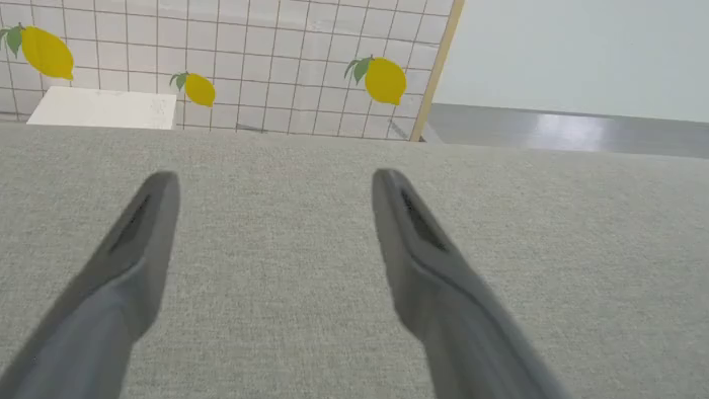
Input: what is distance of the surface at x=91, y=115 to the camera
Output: The surface at x=91, y=115 sits about 0.736 meters away.
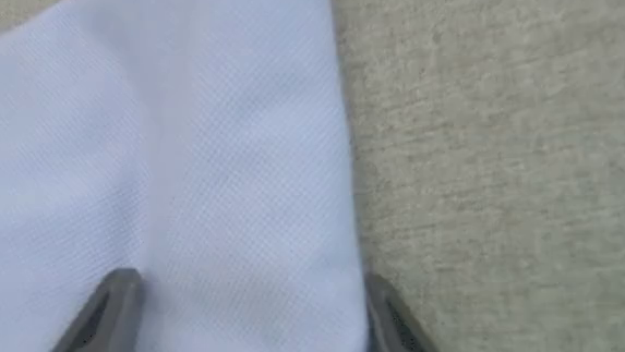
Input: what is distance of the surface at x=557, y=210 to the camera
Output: The surface at x=557, y=210 sits about 0.095 meters away.
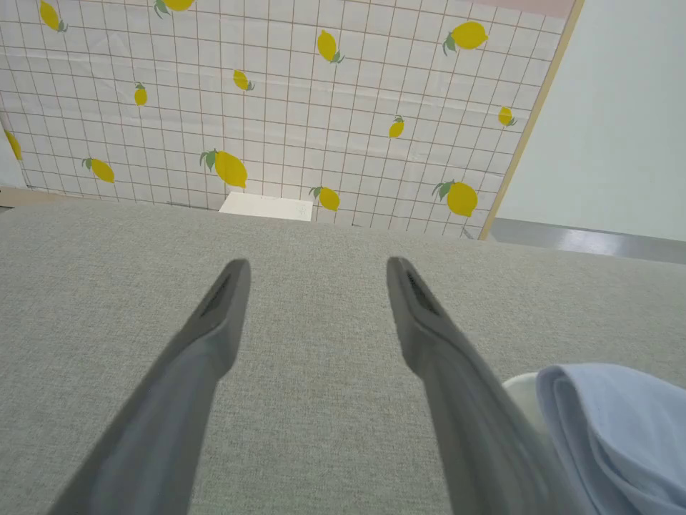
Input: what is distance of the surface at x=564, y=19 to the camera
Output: The surface at x=564, y=19 sits about 0.709 meters away.
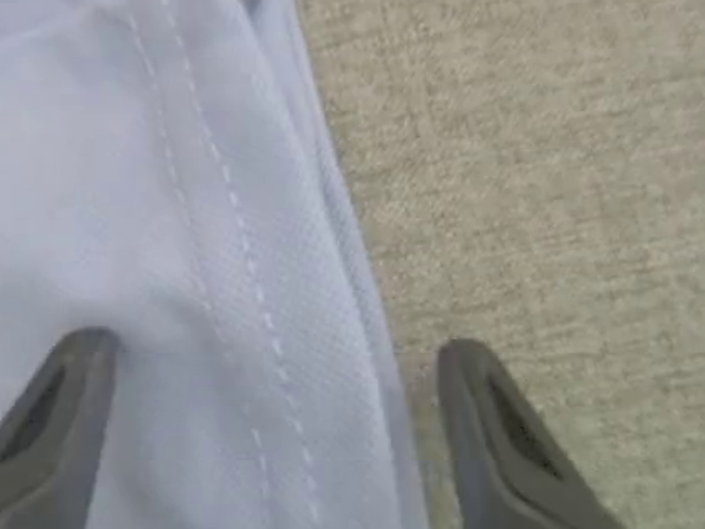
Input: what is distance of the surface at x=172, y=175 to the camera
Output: The surface at x=172, y=175 sits about 0.108 meters away.
